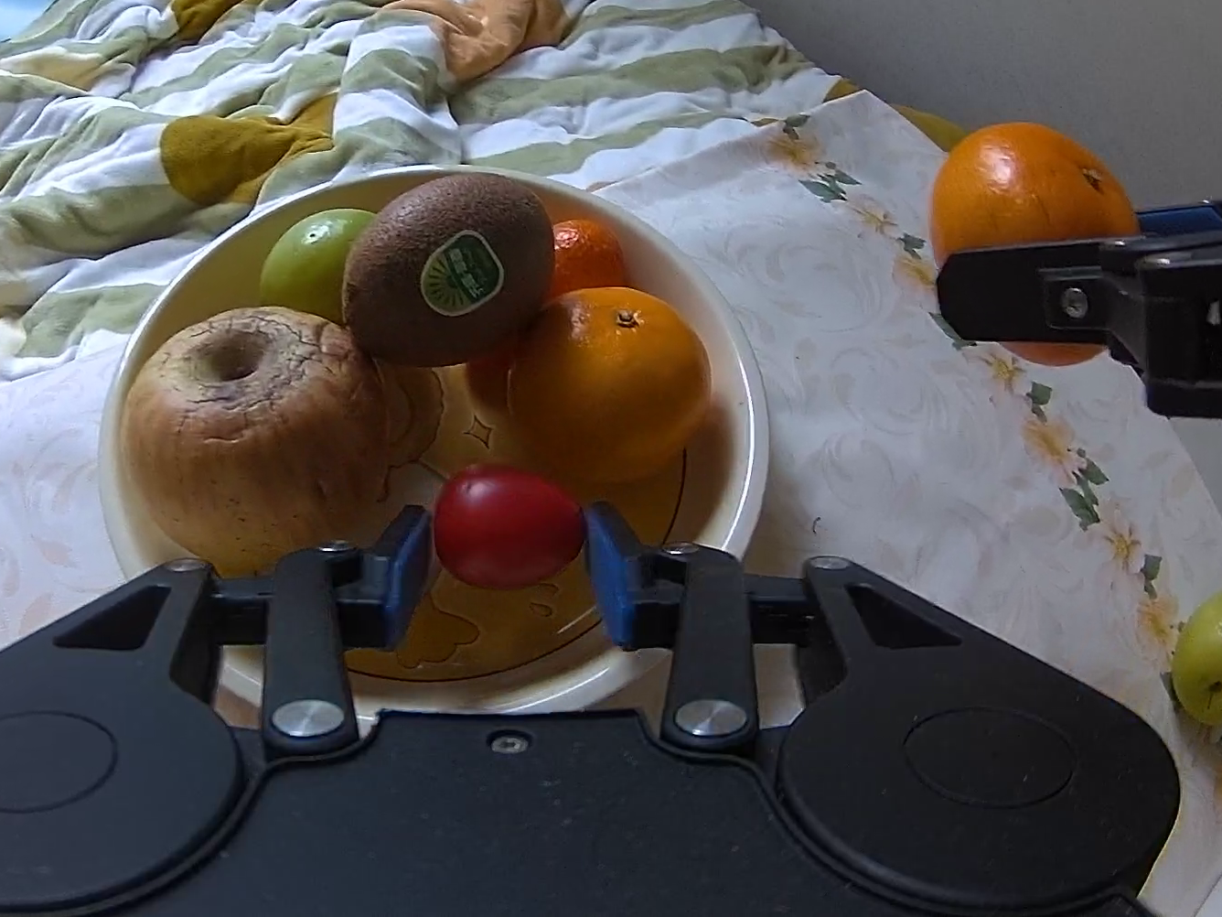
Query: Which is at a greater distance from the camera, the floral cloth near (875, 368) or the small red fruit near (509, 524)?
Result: The floral cloth
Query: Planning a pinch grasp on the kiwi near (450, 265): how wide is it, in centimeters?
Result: 5.3 cm
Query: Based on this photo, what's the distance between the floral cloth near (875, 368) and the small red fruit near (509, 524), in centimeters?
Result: 17.8 cm
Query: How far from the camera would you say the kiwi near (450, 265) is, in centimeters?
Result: 15.5 cm
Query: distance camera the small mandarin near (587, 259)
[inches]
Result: 8.4 in
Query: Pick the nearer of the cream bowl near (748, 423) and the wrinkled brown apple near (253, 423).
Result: The wrinkled brown apple
